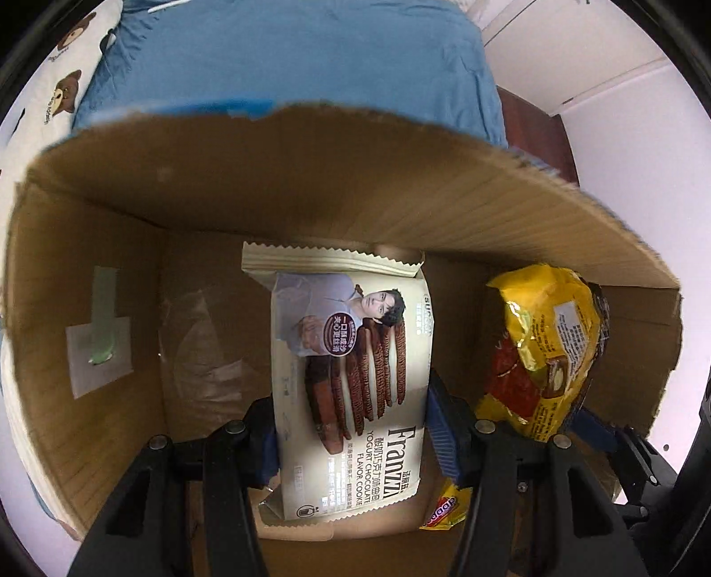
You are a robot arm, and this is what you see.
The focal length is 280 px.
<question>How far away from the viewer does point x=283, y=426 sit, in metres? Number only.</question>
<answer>0.079</answer>
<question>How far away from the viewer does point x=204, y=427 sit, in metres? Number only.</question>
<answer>0.130</answer>
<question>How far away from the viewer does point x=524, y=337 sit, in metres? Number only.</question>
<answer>0.106</answer>
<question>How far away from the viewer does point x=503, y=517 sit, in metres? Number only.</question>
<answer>0.038</answer>
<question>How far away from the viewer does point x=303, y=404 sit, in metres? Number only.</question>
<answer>0.082</answer>
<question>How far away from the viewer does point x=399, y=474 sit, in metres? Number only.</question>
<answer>0.093</answer>
